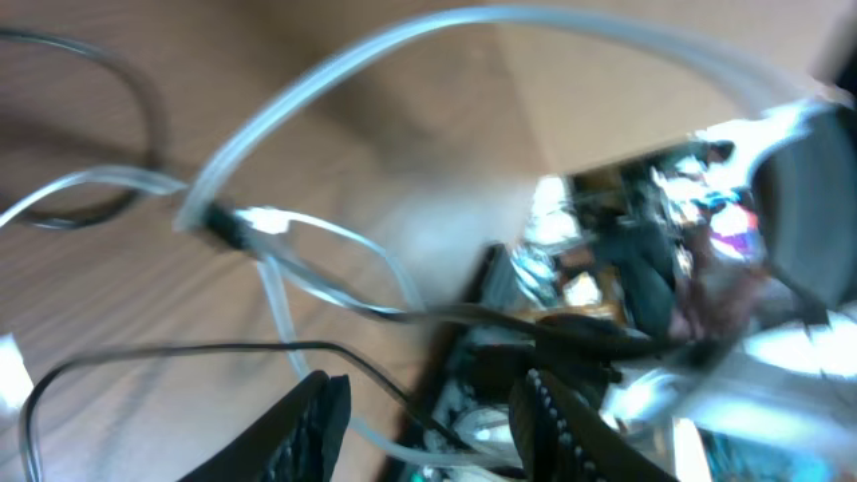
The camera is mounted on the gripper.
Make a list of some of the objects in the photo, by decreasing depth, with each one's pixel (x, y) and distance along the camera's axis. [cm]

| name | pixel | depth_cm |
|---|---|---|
| white cable | [753, 86] | 71.7 |
| black cable | [146, 97] | 25.7 |
| white cable | [151, 182] | 25.1 |
| black cable | [30, 453] | 19.0 |

